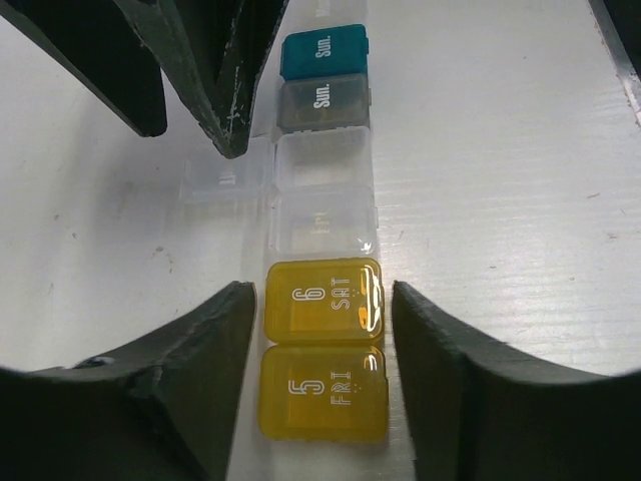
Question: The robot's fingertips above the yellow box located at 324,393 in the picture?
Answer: yes

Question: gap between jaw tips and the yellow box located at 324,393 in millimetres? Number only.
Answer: 39

